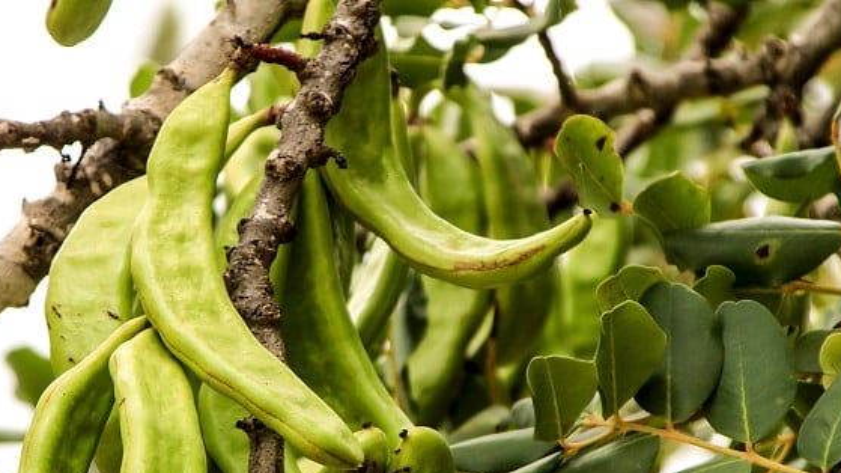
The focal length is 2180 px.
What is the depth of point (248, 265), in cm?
72.7
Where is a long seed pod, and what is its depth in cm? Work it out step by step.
Position in the image: (200, 285)
Edge pixels: (158, 134), (315, 460)
Size in the image = sqrt((315 - 158)**2 + (460 - 134)**2) = 362 px
Actual size ~ 11.7 cm
Distance = focal length * actual size / size in the image = 2180 * 11.7 / 362 = 70.5 cm
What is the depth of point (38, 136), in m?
0.811
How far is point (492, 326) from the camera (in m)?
0.977
